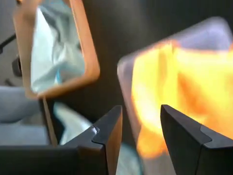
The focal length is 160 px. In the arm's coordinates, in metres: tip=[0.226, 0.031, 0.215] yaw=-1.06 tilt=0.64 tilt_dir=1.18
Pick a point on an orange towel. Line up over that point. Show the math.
Orange towel: pixel (218, 92)
Spot straight below the gripper: (183, 110)
Offset right in the picture ≈ 0.053 m
Offset up in the picture ≈ 0.022 m
Picture right, in the arm's axes = (cos(yaw), sin(yaw)) = (cos(-1.06), sin(-1.06)) = (0.489, -0.872)
Picture up, in the arm's axes = (-sin(yaw), cos(yaw)) = (0.872, 0.489)
Move = offset right × picture right + offset up × picture up = 0.053 × (0.489, -0.872) + 0.022 × (0.872, 0.489) = (0.045, -0.035) m
New position = tip + move = (0.226, 0.031) + (0.045, -0.035) = (0.271, -0.004) m
Distance to move = √(0.045² + (-0.035)²) = 0.057 m
Lined up to begin with (within 0.02 m)? 0.057 ≥ 0.02, so no
